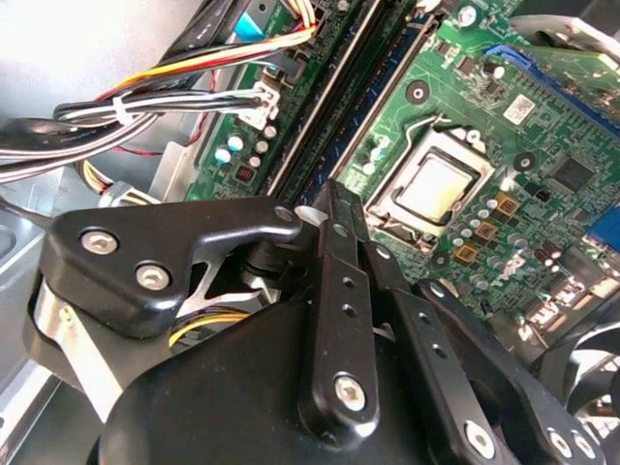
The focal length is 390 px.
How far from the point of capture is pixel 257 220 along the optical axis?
4.11 inches

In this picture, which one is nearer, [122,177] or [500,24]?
[500,24]

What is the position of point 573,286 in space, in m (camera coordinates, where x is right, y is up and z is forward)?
(0.176, -0.038, 0.252)

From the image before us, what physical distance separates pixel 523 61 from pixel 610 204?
0.387ft

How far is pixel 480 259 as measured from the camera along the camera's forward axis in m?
0.248

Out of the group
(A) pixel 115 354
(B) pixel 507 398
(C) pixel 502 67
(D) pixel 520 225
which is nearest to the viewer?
(A) pixel 115 354

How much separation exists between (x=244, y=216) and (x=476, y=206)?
0.167 metres

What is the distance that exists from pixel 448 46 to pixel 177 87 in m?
0.128

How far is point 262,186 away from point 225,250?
0.386 feet

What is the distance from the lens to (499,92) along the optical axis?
0.196 metres

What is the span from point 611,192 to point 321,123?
17.9 centimetres

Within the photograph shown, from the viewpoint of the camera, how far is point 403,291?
0.361ft

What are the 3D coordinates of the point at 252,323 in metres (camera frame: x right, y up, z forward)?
(-0.011, -0.019, 0.077)

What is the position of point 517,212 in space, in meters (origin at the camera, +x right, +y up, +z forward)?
(0.127, 0.010, 0.231)

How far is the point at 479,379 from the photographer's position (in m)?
0.097

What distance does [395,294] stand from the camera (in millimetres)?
98

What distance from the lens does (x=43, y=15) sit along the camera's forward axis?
0.187 meters

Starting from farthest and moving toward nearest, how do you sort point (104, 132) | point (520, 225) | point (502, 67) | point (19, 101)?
point (520, 225), point (19, 101), point (502, 67), point (104, 132)

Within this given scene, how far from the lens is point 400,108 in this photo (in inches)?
7.85

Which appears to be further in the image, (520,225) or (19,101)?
(520,225)

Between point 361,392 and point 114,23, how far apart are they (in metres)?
0.211

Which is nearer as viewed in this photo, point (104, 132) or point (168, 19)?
point (104, 132)

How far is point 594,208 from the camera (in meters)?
0.231
